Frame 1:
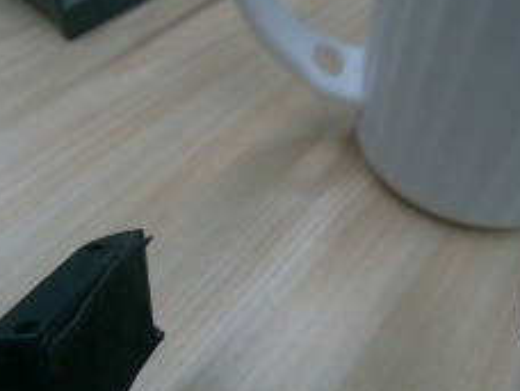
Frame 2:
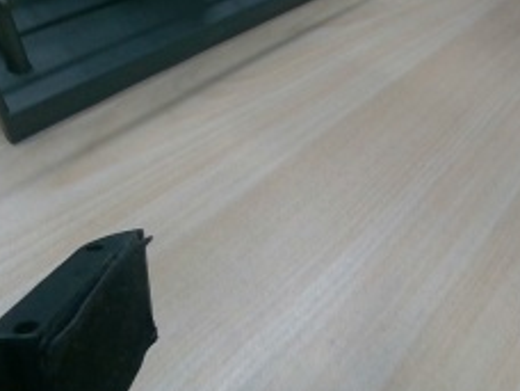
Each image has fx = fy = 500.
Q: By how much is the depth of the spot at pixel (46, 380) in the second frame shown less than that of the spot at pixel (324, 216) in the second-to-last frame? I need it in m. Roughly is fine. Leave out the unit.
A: 0.09
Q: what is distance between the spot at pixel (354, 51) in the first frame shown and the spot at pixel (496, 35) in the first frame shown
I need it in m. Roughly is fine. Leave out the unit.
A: 0.06
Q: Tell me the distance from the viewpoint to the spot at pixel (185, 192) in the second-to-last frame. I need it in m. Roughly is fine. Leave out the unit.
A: 0.16
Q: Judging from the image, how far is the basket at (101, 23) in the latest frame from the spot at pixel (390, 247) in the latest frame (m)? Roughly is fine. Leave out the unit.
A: 0.17
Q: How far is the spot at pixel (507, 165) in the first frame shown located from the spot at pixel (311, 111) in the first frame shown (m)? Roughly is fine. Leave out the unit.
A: 0.08
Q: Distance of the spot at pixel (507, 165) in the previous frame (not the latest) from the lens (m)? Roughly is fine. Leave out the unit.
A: 0.12
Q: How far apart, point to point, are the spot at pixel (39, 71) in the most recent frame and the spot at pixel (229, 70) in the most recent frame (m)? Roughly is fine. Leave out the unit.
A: 0.09
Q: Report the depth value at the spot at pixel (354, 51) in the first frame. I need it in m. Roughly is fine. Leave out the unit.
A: 0.15
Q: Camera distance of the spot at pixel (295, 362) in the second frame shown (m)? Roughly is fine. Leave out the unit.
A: 0.14
